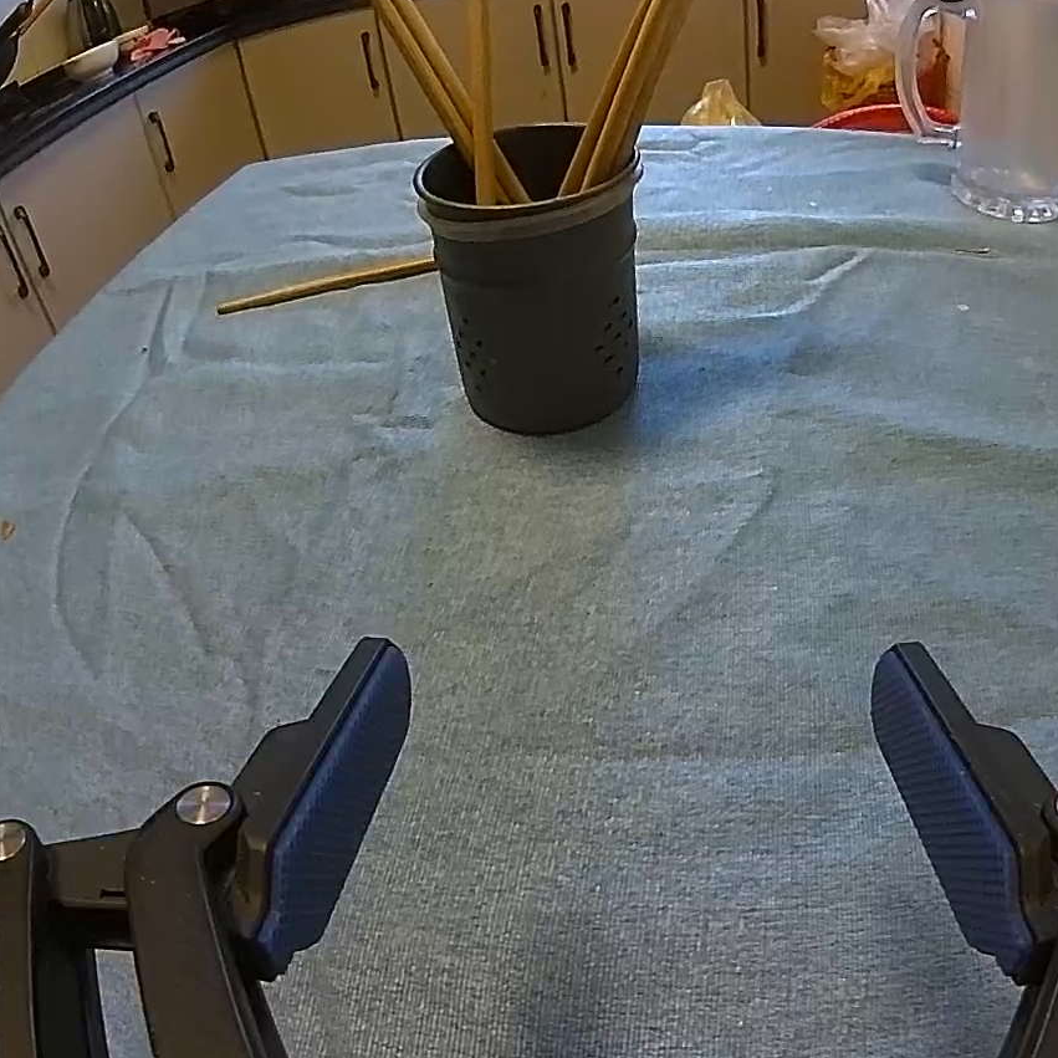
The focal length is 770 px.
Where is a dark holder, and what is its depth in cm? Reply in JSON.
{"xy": [538, 281], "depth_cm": 25.2}
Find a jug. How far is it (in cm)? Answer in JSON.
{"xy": [1022, 29], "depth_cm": 35.4}
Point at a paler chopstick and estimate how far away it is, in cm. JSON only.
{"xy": [414, 264], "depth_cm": 40.6}
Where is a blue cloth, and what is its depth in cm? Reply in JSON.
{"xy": [642, 944], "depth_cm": 15.6}
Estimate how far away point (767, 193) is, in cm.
45.7
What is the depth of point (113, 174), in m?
1.05
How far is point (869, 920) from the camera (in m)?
0.15
